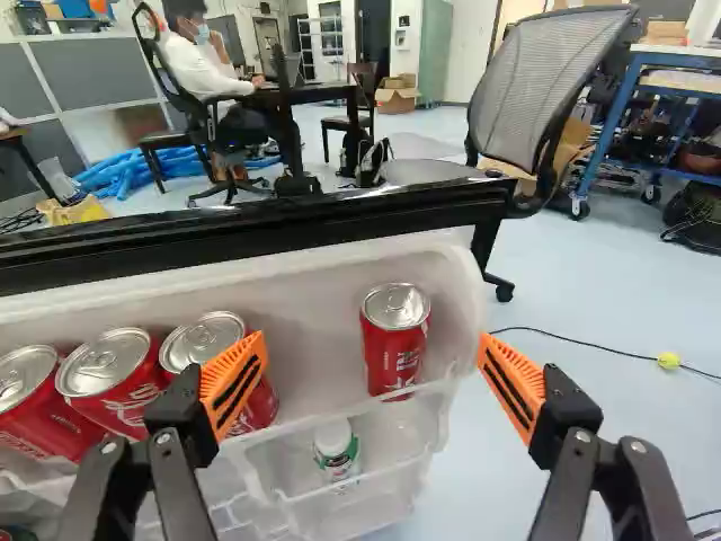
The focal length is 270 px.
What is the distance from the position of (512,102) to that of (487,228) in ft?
3.44

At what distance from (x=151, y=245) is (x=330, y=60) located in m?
7.50

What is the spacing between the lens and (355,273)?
0.711ft

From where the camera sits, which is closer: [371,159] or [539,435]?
[539,435]

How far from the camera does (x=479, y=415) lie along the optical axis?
87.4cm

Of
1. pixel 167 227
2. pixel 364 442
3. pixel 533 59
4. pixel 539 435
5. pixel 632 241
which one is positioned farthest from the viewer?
pixel 632 241

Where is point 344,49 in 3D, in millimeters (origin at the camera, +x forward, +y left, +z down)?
(5682, 580, -4954)

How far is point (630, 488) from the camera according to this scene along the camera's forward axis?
0.09 meters

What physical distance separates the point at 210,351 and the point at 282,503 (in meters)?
0.26

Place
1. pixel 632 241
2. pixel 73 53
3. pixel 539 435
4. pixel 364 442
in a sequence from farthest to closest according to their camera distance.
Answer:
pixel 73 53, pixel 632 241, pixel 364 442, pixel 539 435

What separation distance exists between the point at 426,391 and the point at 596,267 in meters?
1.73

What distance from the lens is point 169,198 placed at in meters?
2.34

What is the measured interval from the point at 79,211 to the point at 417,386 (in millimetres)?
2213

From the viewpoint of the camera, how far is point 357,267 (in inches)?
8.44

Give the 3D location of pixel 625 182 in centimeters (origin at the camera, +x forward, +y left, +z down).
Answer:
(225.5, -217.6, -84.7)

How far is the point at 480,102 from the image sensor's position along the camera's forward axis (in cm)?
110.8

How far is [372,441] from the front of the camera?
13.97 inches

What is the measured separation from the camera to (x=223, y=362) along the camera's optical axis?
14.3 cm

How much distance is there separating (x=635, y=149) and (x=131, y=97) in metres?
4.32

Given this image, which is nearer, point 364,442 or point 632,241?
point 364,442

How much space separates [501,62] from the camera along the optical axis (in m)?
1.03

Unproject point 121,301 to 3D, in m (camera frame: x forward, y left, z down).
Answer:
(0.177, 0.167, 0.014)

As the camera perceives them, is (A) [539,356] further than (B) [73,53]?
No
